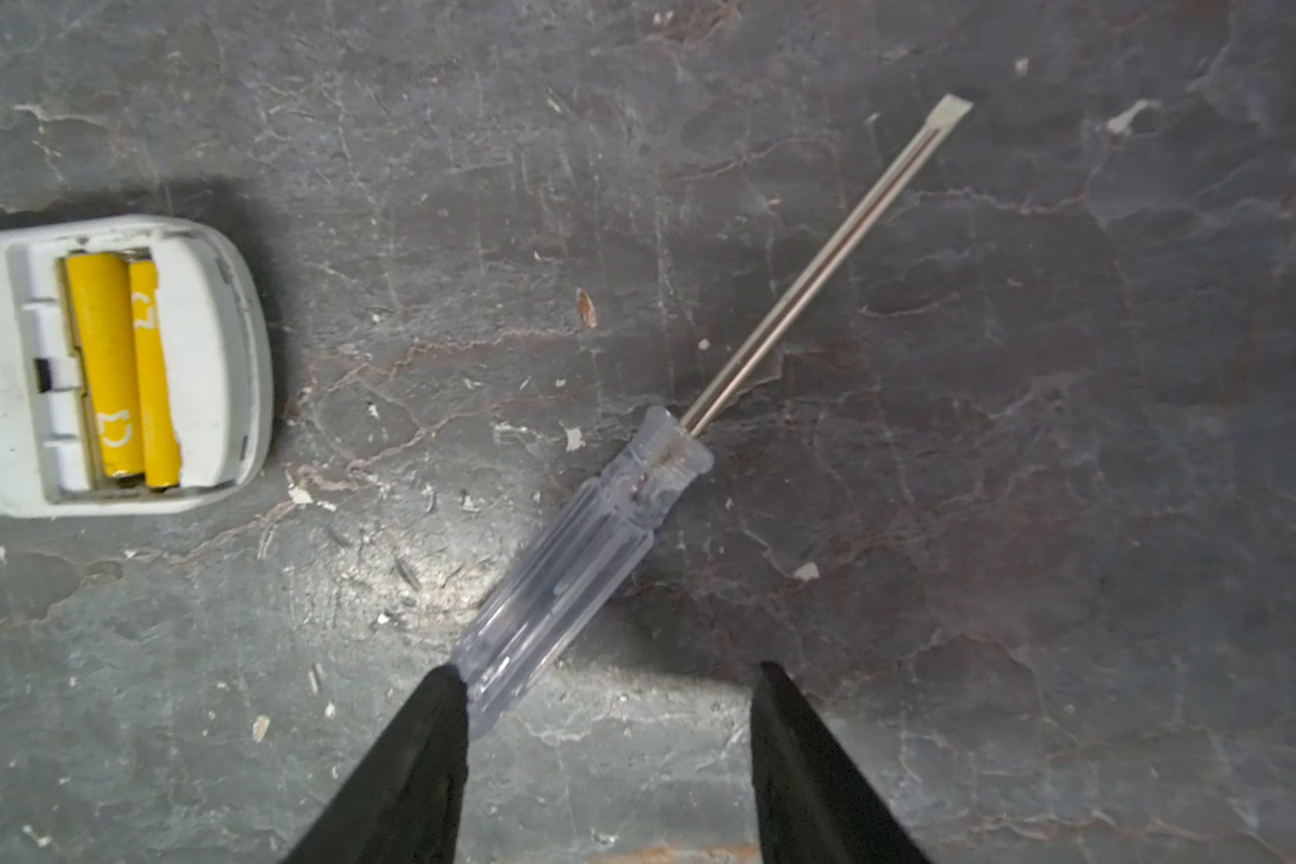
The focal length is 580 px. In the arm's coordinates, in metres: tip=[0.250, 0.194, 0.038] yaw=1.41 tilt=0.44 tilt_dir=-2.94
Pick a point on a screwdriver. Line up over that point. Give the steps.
Screwdriver: at (567, 573)
Where the gripper would land: (624, 624)
Error right in the picture ≈ -0.011 m
Error up in the picture ≈ 0.011 m
Picture right, in the arm's axes = (cos(yaw), sin(yaw)) = (cos(1.41), sin(1.41)) = (0.160, 0.987)
Picture up, in the arm's axes = (-sin(yaw), cos(yaw)) = (-0.987, 0.160)
Move = error right * picture right + error up * picture up = -0.011 * (0.160, 0.987) + 0.011 * (-0.987, 0.160) = (-0.013, -0.009) m
New position = tip + move = (0.250, 0.194) + (-0.013, -0.009) = (0.237, 0.185) m
Distance to move = sqrt((-0.013)^2 + (-0.009)^2) = 0.016 m
Lined up before moving (within 0.02 m)? 0.016 < 0.02, so yes
